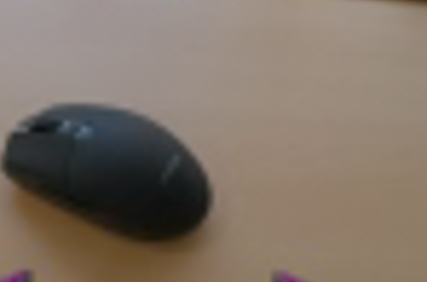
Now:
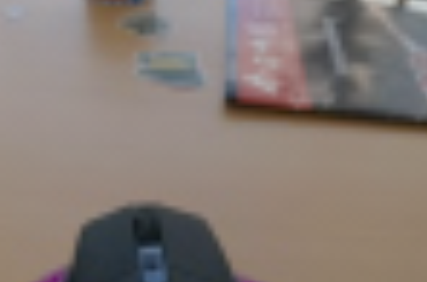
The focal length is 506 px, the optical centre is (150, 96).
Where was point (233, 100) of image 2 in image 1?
out of view
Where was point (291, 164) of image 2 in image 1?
[236, 13]
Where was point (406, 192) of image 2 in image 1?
[332, 33]
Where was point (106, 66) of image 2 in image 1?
out of view
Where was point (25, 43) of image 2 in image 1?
out of view
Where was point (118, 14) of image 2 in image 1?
out of view
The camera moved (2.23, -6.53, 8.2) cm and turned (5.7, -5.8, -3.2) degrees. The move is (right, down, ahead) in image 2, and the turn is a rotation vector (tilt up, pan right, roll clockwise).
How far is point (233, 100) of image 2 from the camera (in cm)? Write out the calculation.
In image 1: out of view, so can't triangulate
Depth ≈ 36.4 cm
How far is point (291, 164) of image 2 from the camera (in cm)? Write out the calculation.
In image 1: (236, 13)
Lens distortion: small
Without the rotation = (236, 13) rotated by (-5.7, 5.8, 3.2) degrees = (292, 69)
Parallax in y = 69 - 164 = -95 px
Pixels from centre = 69 - 96 = -27 px
Depth = (focal length · move down - pixels from centre · move ahead) / parallax = (506 · (-6.53) - (-27) · 8.2) / (-95) = (-3304.18 - (-221.4)) / (-95) = -3082.78 / (-95) = 32.5 cm
